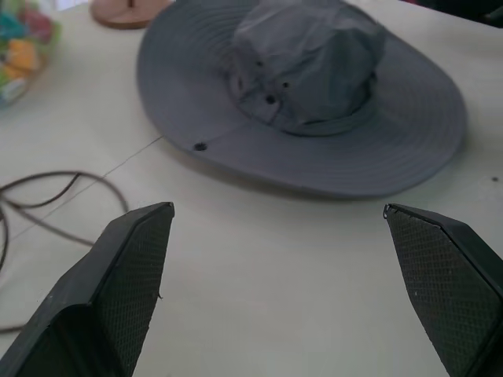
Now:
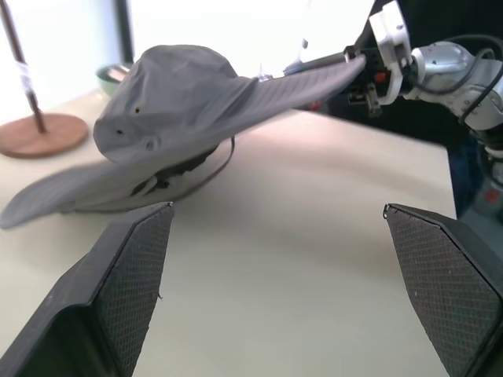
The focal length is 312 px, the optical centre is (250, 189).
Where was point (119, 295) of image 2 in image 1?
on the gripper
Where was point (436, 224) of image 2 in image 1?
on the gripper
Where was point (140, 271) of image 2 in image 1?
on the gripper
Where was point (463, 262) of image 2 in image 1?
on the gripper
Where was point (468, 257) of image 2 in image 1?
on the gripper
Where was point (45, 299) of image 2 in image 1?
on the gripper
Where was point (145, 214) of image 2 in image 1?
on the gripper
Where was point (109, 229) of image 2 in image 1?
on the gripper
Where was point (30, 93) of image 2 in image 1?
out of view
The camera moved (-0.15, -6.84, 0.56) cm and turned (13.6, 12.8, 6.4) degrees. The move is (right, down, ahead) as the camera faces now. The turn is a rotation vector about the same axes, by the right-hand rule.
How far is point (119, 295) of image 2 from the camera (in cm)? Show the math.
In image 1: it moves with the camera, so can't triangulate
Estimated depth ≈ 6.5 cm
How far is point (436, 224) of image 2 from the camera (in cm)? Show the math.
In image 1: it moves with the camera, so can't triangulate
Estimated depth ≈ 7.5 cm
